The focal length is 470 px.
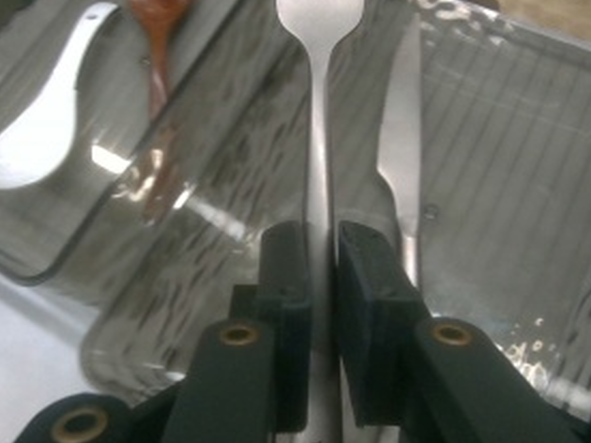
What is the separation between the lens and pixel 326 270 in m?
0.09

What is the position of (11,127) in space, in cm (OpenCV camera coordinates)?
(-14.8, -4.9, 23.7)

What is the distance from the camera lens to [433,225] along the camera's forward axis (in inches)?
8.94

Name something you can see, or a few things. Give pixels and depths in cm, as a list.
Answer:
- silver fork [317, 131]: 9.4 cm
- silver knife [401, 131]: 24.1 cm

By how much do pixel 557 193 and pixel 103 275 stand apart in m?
0.21

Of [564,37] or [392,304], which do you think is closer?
[392,304]

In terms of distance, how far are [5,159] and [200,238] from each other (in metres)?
0.10

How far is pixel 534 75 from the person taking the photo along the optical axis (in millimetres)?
253

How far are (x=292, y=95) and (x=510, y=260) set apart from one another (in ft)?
0.45

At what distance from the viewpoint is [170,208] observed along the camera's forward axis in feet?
0.67

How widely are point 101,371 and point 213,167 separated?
112 mm

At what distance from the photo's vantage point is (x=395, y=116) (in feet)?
0.80

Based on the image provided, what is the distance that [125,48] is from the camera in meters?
0.27

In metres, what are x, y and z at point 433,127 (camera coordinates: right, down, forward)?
(0.071, -0.049, 0.245)

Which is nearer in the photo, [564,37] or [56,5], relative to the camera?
[564,37]

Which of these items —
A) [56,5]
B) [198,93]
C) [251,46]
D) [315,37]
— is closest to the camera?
[315,37]

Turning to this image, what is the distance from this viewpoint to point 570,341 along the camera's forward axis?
0.20 m

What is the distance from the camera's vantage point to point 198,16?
27.8 centimetres
